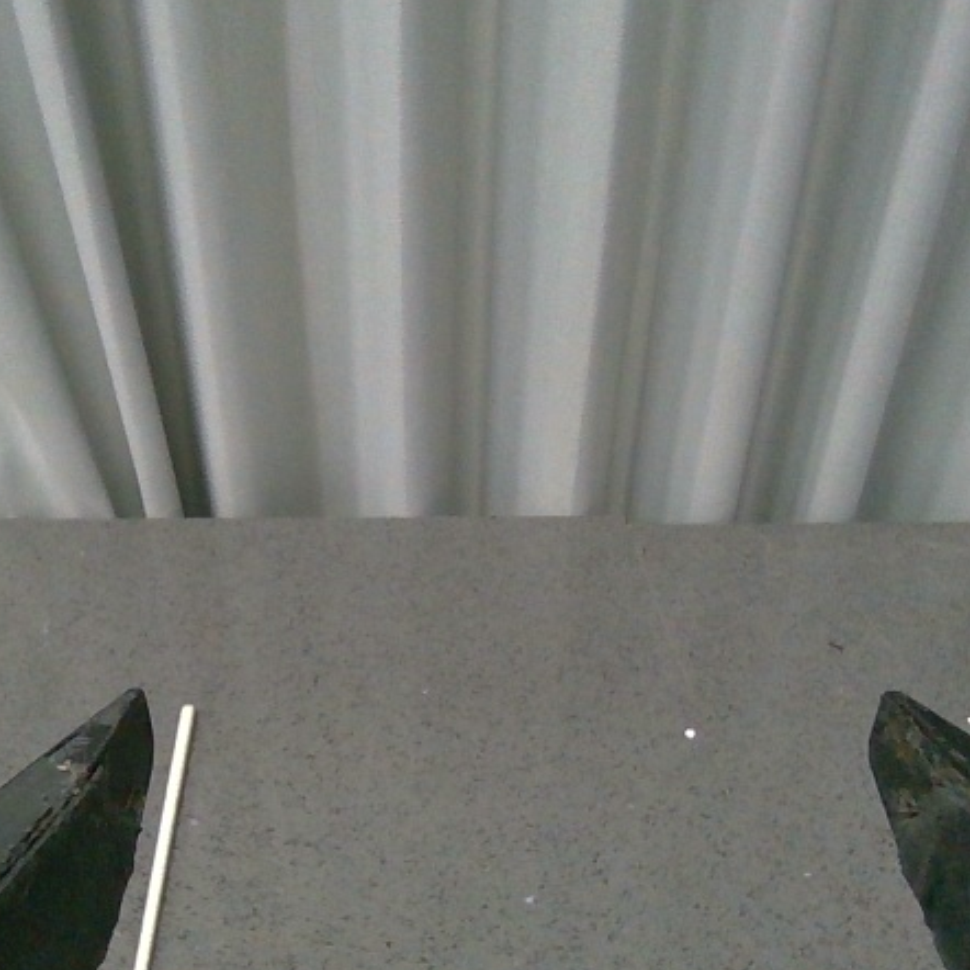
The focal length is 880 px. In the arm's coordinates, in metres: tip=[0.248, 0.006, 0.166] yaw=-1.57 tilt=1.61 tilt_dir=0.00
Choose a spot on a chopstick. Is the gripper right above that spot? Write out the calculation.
Chopstick: at (159, 865)
Where the gripper would land: below the picture
Error right in the picture ≈ -0.139 m
Error up in the picture ≈ 0.206 m
Picture right, in the arm's axes = (cos(yaw), sin(yaw)) = (cos(-1.57), sin(-1.57)) = (0.001, -1.000)
Picture up, in the arm's axes = (-sin(yaw), cos(yaw)) = (1.000, 0.001)
Move = error right × picture right + error up × picture up = -0.139 × (0.001, -1.000) + 0.206 × (1.000, 0.001) = (0.206, 0.139) m
Goal = tip + move = (0.248, 0.006) + (0.206, 0.139) = (0.454, 0.145) m
Length of the move = √(0.206² + 0.139²) = 0.249 m
Lined up (within 0.02 m)? 0.249 ≥ 0.02, so no
